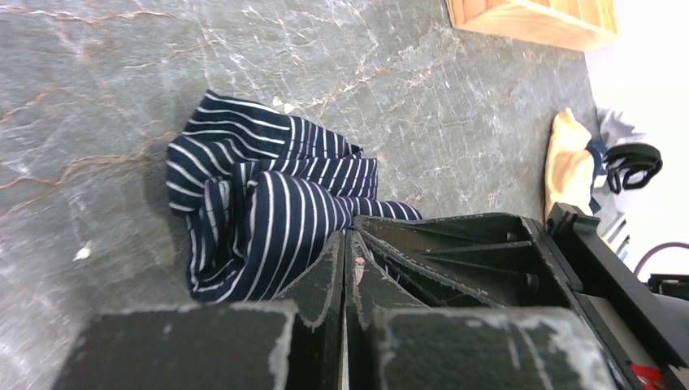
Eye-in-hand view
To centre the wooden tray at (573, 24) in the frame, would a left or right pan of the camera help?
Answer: Right.
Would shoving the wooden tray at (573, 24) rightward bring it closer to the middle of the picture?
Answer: No.
